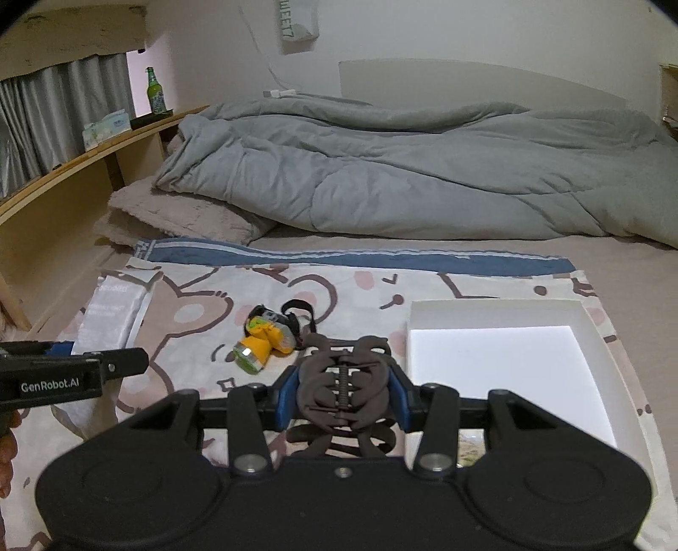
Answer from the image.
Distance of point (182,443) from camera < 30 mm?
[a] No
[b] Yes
[a] No
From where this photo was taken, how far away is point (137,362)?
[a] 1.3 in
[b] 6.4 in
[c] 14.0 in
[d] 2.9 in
[b] 6.4 in
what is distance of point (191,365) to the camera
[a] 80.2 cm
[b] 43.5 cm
[b] 43.5 cm
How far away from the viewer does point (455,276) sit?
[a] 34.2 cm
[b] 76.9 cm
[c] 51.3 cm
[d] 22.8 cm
[c] 51.3 cm
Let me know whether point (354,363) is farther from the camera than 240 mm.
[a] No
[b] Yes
[a] No
